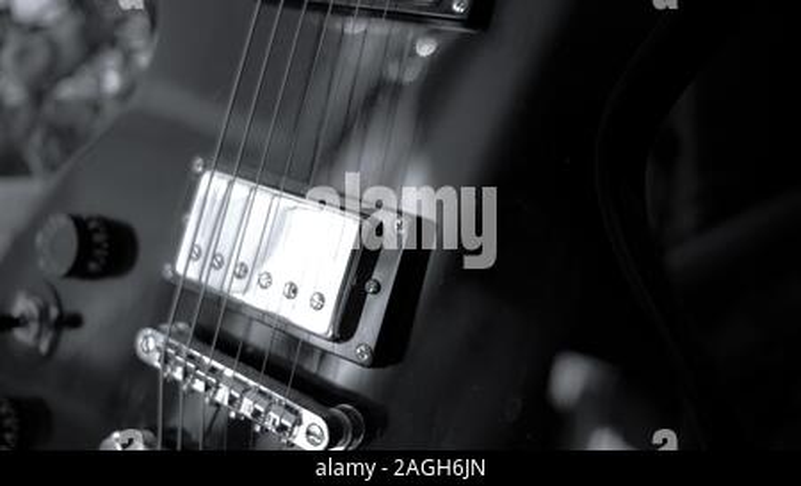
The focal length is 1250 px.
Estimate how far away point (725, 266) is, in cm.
44.5
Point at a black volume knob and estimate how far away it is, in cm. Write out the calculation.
Pixel: (84, 246)
Edges: (36, 244), (134, 250)
Apparent size = √((134 - 36)² + (250 - 244)²) = 98 px
True size ≈ 3.5 cm
Distance from the camera = focal length · true size / apparent size = 1250 · 3.5 / 98 = 44.6 cm
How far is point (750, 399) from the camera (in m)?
0.447
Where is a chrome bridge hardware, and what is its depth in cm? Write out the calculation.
Pixel: (250, 394)
Edges: (137, 340), (358, 444)
Apparent size = √((358 - 137)² + (444 - 340)²) = 244 px
True size ≈ 7.6 cm
Distance from the camera = focal length · true size / apparent size = 1250 · 7.6 / 244 = 38.9 cm
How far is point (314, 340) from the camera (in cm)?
39.0
